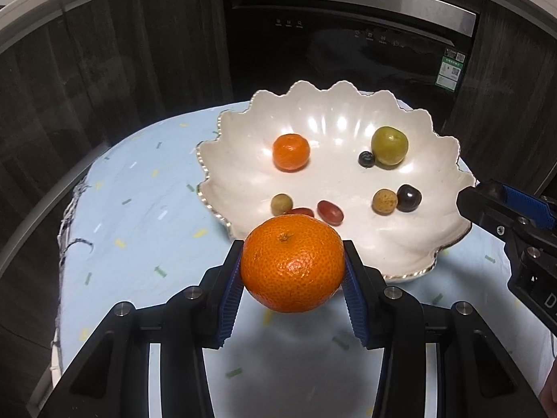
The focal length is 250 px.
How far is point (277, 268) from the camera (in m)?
0.089
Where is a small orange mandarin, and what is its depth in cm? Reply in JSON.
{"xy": [291, 266], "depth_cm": 8.9}
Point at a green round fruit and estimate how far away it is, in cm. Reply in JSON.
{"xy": [390, 146], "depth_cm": 27.5}
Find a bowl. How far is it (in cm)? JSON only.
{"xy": [338, 120], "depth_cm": 33.5}
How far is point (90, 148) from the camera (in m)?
0.407
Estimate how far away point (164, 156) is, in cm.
32.5
